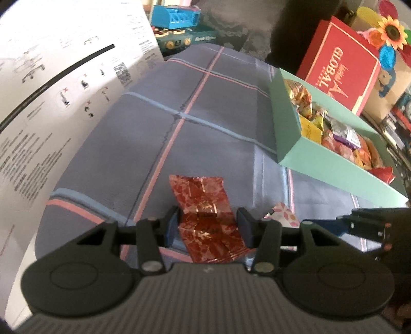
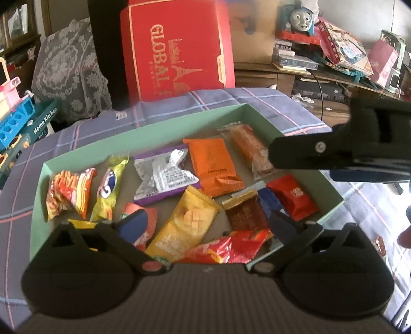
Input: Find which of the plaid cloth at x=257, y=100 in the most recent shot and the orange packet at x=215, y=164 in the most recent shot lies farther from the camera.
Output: The plaid cloth
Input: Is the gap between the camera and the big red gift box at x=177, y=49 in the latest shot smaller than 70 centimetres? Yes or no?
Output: Yes
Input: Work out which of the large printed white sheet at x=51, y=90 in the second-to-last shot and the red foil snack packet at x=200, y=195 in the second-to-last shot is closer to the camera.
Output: The red foil snack packet
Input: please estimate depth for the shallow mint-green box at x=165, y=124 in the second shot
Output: 29.9 centimetres
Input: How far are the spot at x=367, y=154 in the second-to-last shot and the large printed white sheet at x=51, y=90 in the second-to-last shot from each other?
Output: 62.9 centimetres
